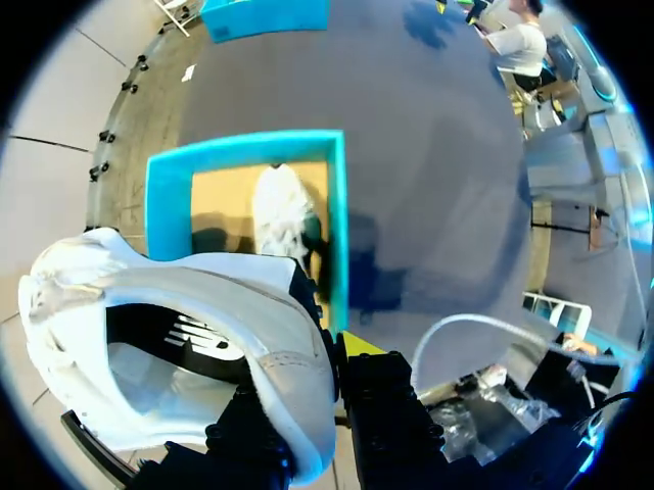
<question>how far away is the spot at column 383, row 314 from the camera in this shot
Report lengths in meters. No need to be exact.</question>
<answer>0.44 m</answer>
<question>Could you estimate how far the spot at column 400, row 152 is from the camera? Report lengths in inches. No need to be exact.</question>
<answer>16 in</answer>
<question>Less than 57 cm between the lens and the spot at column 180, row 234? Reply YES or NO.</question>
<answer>YES</answer>
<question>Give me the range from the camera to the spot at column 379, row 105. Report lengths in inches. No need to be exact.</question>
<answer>15 in</answer>
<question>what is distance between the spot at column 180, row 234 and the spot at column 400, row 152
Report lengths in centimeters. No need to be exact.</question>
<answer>46 cm</answer>
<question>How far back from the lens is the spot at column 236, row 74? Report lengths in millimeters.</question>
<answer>342 mm</answer>
